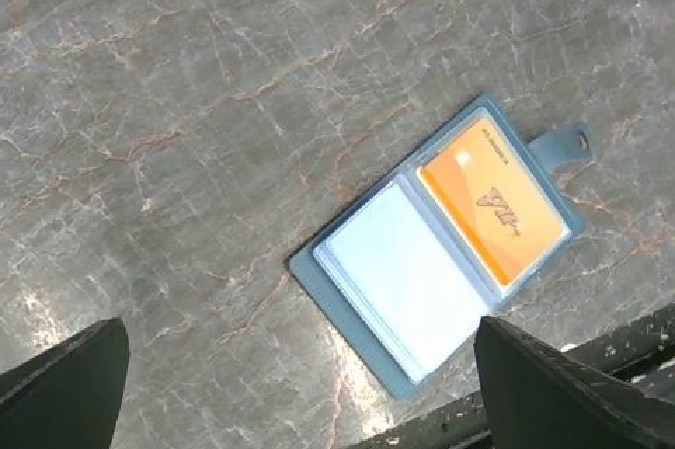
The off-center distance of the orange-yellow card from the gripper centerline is 10.3 centimetres to the right.
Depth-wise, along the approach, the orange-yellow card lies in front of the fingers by 17.4 centimetres.
